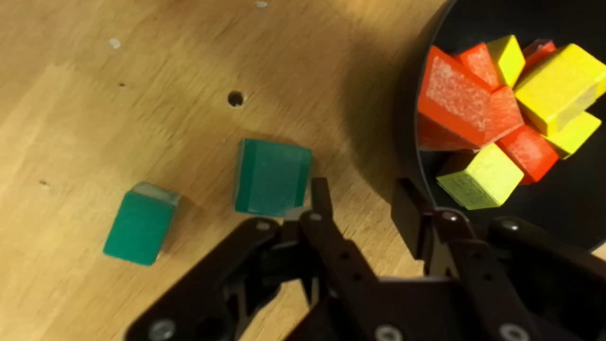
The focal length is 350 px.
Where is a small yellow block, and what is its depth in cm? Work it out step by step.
Location: (508, 59)
Edges: (500, 38), (516, 81)
Apparent span = sqrt((516 - 500)^2 + (81 - 38)^2) = 46 px
Real span ≈ 2.8 cm
Depth = focal length * real span / apparent span = 350 * 2.8 / 46 = 21.3 cm
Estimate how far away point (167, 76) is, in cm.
19.5
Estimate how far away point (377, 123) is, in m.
0.23
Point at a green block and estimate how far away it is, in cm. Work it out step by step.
Location: (148, 206)
Edges: (127, 260), (156, 186)
Apparent span = sqrt((156 - 127)^2 + (260 - 186)^2) = 79 px
Real span ≈ 4.0 cm
Depth = focal length * real span / apparent span = 350 * 4.0 / 79 = 17.7 cm
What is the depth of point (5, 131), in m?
0.18
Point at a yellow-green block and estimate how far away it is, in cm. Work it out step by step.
Location: (554, 91)
Edges: (539, 65), (577, 115)
Apparent span = sqrt((577 - 539)^2 + (115 - 65)^2) = 63 px
Real span ≈ 3.8 cm
Depth = focal length * real span / apparent span = 350 * 3.8 / 63 = 21.1 cm
